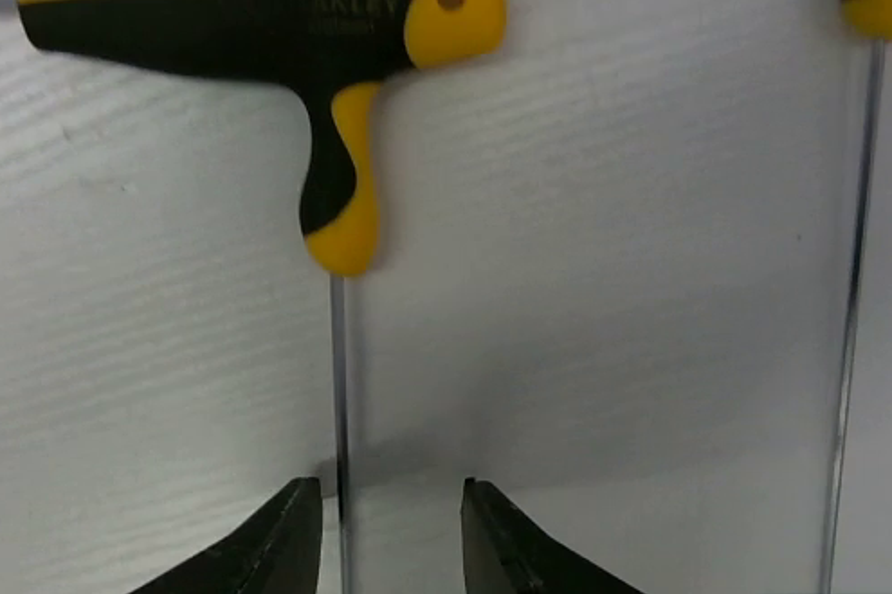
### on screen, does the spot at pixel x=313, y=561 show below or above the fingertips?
Below.

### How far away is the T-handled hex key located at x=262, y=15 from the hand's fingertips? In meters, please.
About 0.09 m.

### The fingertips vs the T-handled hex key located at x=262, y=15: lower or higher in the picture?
Lower.

